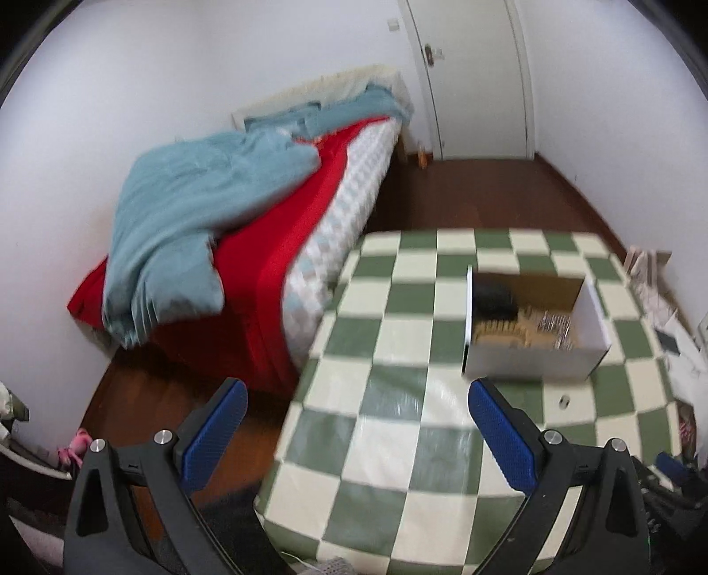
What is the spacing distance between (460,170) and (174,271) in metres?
2.010

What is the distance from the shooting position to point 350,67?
1576mm

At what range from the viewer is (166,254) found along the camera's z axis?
0.463 meters

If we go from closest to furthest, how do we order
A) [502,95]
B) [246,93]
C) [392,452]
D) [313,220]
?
[392,452]
[313,220]
[502,95]
[246,93]

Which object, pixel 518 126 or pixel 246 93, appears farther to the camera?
pixel 246 93

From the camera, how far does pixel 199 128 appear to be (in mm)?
1741

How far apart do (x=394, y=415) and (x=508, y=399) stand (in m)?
0.138

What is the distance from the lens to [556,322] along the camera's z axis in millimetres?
311

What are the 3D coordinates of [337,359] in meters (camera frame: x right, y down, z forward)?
(-0.026, 0.083, 0.372)

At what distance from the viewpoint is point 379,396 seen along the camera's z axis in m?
0.318

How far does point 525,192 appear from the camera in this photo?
4.613 feet

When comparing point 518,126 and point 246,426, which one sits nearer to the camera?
point 246,426

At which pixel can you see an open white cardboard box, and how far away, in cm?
(531, 361), 24.9 cm

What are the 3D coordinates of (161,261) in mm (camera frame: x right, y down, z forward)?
(-402, -81, 453)

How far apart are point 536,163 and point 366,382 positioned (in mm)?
2404

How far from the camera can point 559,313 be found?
1.049 feet

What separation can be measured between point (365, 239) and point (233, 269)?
11.17 inches

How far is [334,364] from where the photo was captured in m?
0.368
